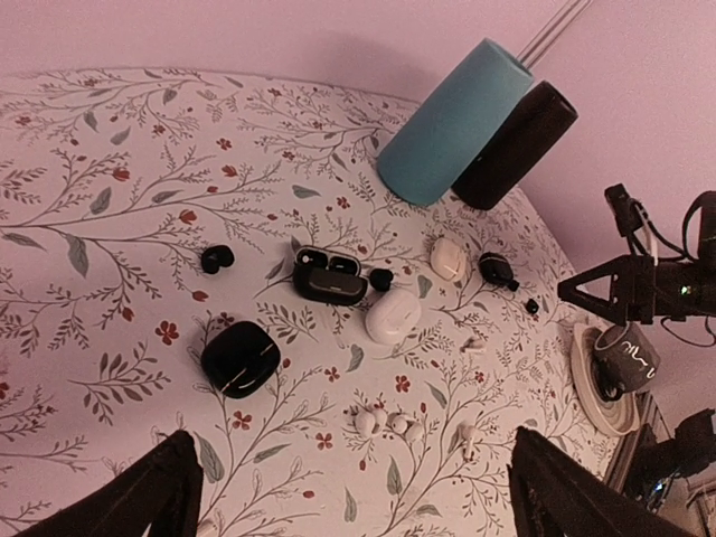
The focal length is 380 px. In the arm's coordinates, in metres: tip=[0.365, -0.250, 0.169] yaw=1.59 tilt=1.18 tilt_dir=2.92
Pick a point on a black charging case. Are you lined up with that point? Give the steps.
Black charging case: pixel (242, 357)
Spot straight below the gripper: (224, 484)
Gap right in the picture ≈ -0.004 m
Gap up in the picture ≈ 0.082 m
Picture right, in the arm's axes = (cos(yaw), sin(yaw)) = (cos(1.59), sin(1.59)) = (-0.019, 1.000)
Picture up, in the arm's axes = (-sin(yaw), cos(yaw)) = (-1.000, -0.019)
Move = gap right × picture right + gap up × picture up = -0.004 × (-0.019, 1.000) + 0.082 × (-1.000, -0.019) = (-0.082, -0.006) m
Goal = tip + move = (0.365, -0.250) + (-0.082, -0.006) = (0.283, -0.256) m
Length of the move = √((-0.082)² + (-0.006)²) = 0.082 m
Lined up (within 0.02 m)? 0.082 ≥ 0.02, so no
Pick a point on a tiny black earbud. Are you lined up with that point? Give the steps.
Tiny black earbud: pixel (382, 276)
Spot straight below the gripper: (224, 484)
Gap right in the picture ≈ 0.117 m
Gap up in the picture ≈ 0.200 m
Picture right, in the arm's axes = (cos(yaw), sin(yaw)) = (cos(1.59), sin(1.59)) = (-0.019, 1.000)
Picture up, in the arm's axes = (-sin(yaw), cos(yaw)) = (-1.000, -0.019)
Move = gap right × picture right + gap up × picture up = 0.117 × (-0.019, 1.000) + 0.200 × (-1.000, -0.019) = (-0.202, 0.113) m
Goal = tip + move = (0.365, -0.250) + (-0.202, 0.113) = (0.163, -0.137) m
Length of the move = √((-0.202)² + 0.113²) = 0.231 m
Lined up (within 0.02 m)? 0.231 ≥ 0.02, so no
